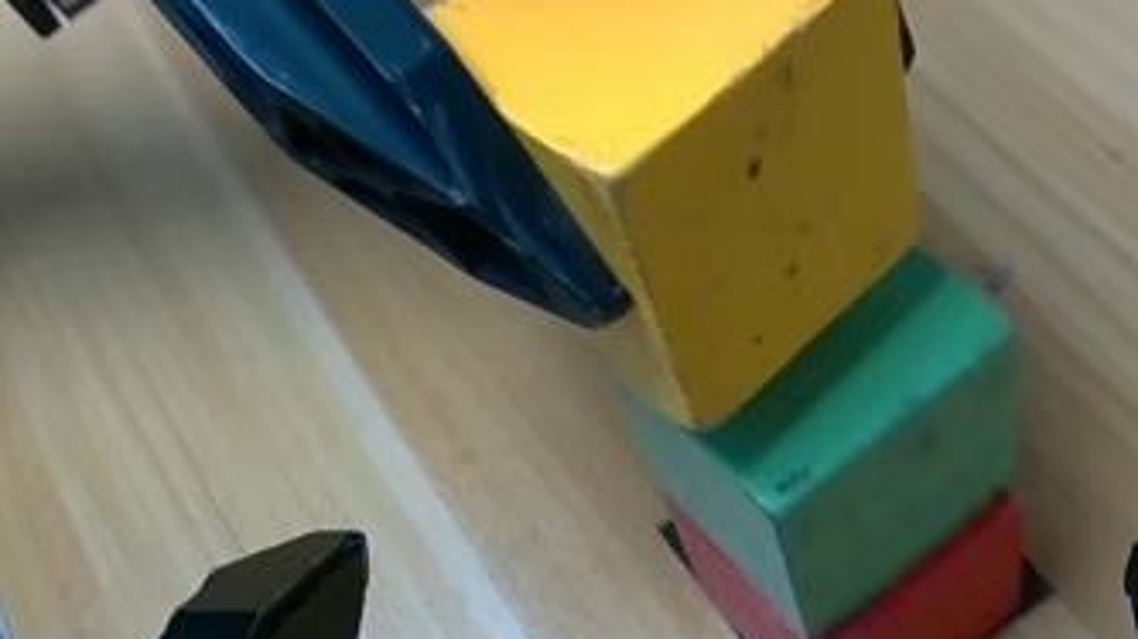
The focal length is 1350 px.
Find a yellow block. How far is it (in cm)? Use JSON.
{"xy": [692, 111], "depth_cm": 13.4}
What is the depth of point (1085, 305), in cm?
26.0
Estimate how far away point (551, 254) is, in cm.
14.3
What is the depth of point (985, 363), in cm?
17.0
